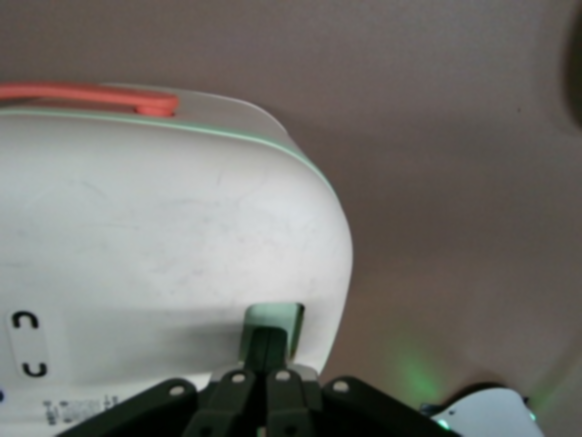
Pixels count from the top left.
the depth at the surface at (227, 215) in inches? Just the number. 5.0
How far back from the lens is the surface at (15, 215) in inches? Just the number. 4.4
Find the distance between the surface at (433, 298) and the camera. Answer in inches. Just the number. 16.3
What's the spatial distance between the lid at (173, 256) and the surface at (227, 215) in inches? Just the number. 1.0
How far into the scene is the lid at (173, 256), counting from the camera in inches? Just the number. 5.0
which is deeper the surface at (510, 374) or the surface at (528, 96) surface at (510, 374)
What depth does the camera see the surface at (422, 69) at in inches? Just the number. 11.6
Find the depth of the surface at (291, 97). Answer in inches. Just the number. 11.3
